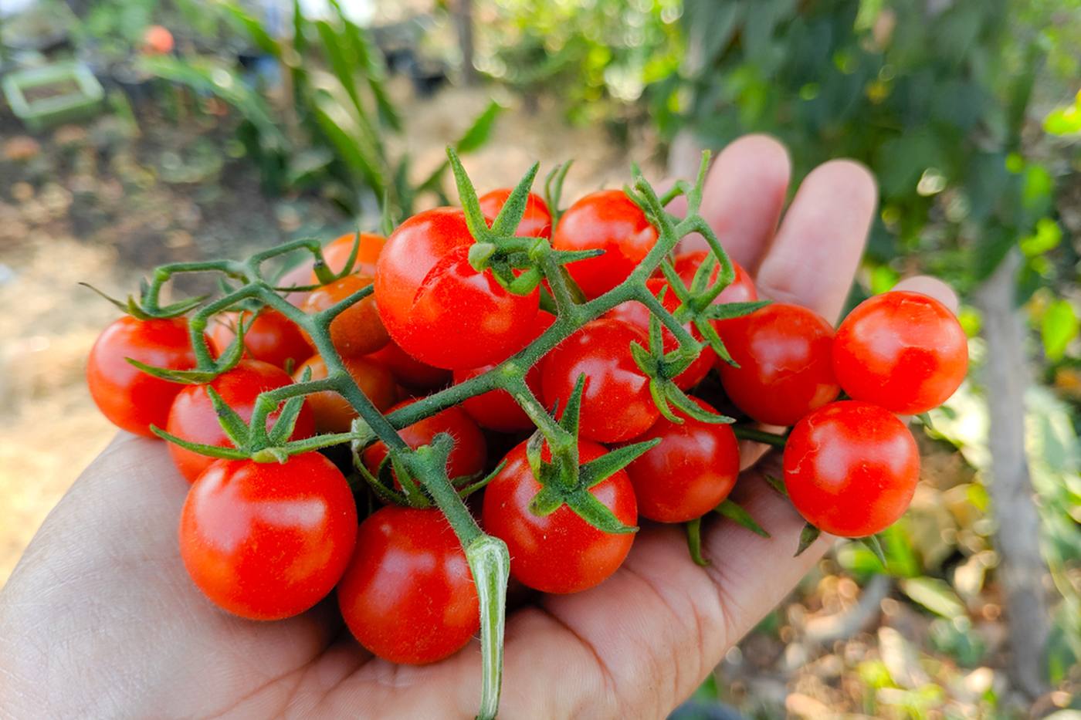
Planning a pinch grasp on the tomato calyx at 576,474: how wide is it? 21 millimetres
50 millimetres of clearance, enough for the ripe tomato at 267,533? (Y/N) Y
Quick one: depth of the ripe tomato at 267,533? 152 millimetres
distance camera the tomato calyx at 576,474 149 millimetres
